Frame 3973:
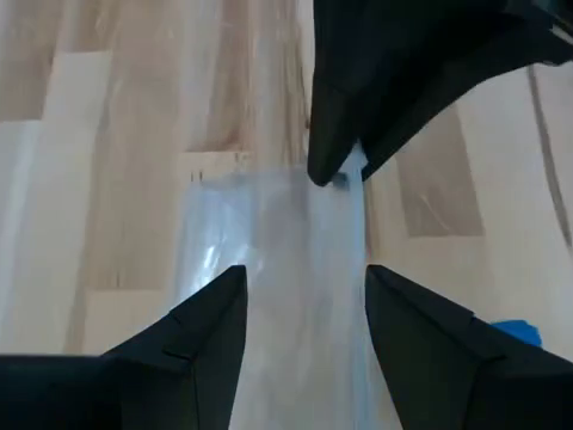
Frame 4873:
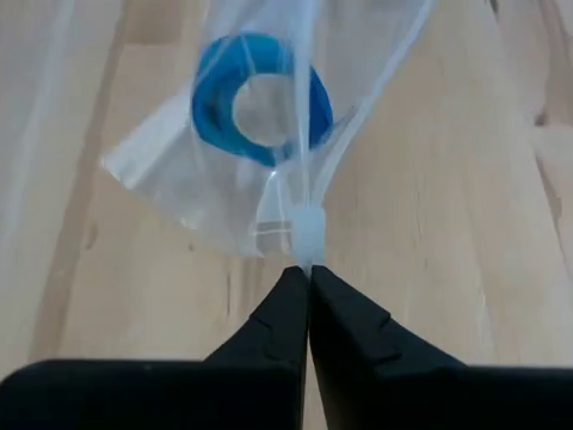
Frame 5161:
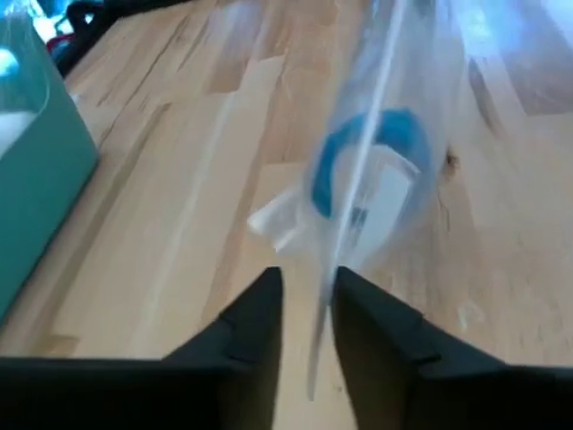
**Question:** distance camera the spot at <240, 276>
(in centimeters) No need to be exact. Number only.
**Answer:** 22

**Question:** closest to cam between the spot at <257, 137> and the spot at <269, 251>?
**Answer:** spot at <269, 251>

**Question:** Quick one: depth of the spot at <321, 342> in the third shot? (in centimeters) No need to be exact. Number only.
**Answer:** 19

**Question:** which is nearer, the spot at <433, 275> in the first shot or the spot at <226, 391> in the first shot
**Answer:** spot at <226, 391> in the first shot

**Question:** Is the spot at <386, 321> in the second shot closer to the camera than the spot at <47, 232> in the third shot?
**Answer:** yes

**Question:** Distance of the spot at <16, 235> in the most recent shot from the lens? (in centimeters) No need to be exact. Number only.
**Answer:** 24

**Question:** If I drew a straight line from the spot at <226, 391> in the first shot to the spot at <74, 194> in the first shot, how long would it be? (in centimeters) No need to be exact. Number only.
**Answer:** 19

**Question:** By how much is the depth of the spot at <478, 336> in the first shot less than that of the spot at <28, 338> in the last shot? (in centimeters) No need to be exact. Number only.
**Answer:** 16

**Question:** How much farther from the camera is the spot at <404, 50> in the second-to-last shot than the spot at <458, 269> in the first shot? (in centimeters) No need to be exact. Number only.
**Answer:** 5

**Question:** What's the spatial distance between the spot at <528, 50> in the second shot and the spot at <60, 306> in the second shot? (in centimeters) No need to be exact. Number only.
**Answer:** 33

